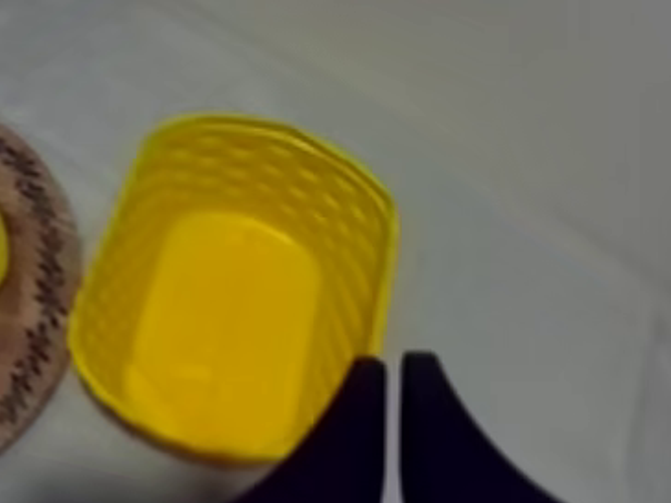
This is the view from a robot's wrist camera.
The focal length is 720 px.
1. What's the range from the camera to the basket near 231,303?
Around 51.0 centimetres
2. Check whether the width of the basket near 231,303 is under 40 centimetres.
Yes
